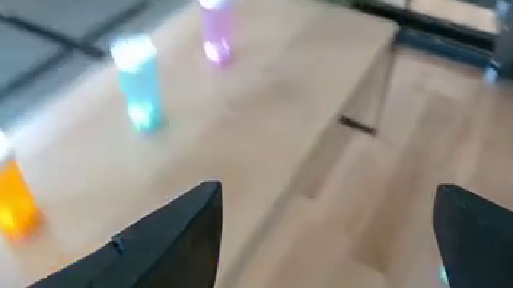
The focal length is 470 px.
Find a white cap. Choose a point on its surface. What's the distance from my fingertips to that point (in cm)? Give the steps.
Where the fingertips would meet: pixel (338, 207), depth: about 11.0 cm
White cap: pixel (134, 50), depth: about 31.2 cm
Forward = object depth - fingertip depth = 31.2 - 11.0 = 20.2 cm
Right of the fingertips: about -11.6 cm
Down from the fingertips: about -6.9 cm
Total distance = sqrt(forward^2 + right^2 + down^2) = sqrt(20.2^2 + (-11.6)^2 + (-6.9)^2) = 24.3 cm
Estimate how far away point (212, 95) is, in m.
0.374
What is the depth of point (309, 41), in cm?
43.8
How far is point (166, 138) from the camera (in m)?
0.336
